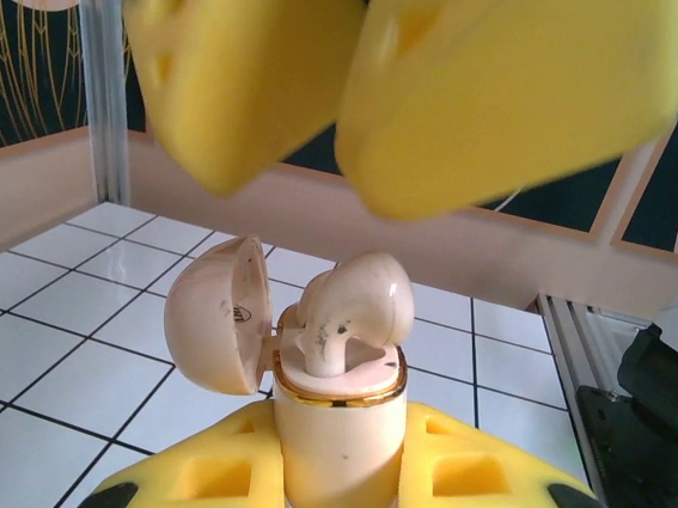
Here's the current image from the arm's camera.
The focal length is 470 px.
The lid at [219, 316]: less than 4 centimeters from camera? (yes/no) Answer: No.
Checking: how far is the case at [341, 444] from my camera right now (cm)? Digits only. Answer: 7
Find the distance between the spot at pixel [24, 12] and the camera. Answer in cm. Digits only. Answer: 59
Q: distance between the spot at pixel [24, 12] and the case at [341, 444] (cm)? Digits only. Answer: 73
Quick one: depth of the spot at pixel [44, 66] (cm)? Digits only. Answer: 64
Could you estimate how far the spot at pixel [182, 44] is from the camera (cm)? Digits only. Answer: 7
Quick one: depth of the spot at pixel [358, 200] (cm)? Digits only. Answer: 74
Depth to the spot at pixel [531, 194], please. Answer in cm. Digits only. Answer: 68
